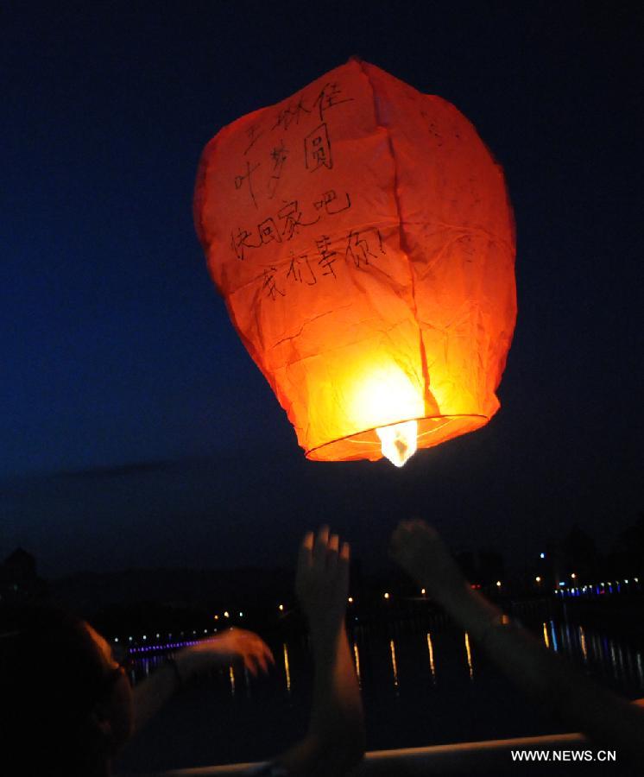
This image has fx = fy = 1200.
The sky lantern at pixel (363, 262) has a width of 67 cm.
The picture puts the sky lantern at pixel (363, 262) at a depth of 263 cm.
